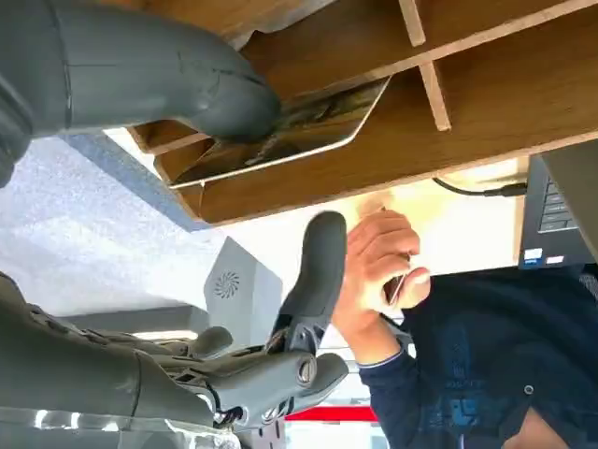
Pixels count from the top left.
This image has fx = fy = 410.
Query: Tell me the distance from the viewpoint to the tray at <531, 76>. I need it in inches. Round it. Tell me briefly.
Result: The camera is 5 inches from the tray at <531, 76>.
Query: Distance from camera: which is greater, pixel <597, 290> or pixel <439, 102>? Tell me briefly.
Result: Pixel <597, 290> is further away.
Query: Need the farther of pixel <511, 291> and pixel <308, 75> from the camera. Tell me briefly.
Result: Pixel <511, 291> is the more distant one.
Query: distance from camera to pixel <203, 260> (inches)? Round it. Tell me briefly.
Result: It's 98 inches away.
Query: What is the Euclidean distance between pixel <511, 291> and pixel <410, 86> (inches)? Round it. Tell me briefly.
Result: They're about 26 inches apart.
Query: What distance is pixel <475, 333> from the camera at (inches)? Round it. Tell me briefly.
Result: Roughly 27 inches.
